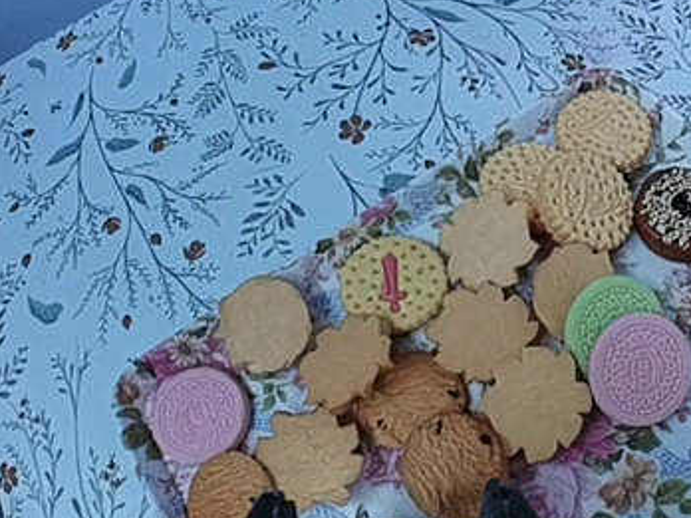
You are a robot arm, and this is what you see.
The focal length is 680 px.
> Does hugging the right side of the frame give less or more clearance from the golden cookie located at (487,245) than hugging the left side?
Less
> Starting from the middle of the photo, should the arm slide left or right to avoid the golden cookie?
Left
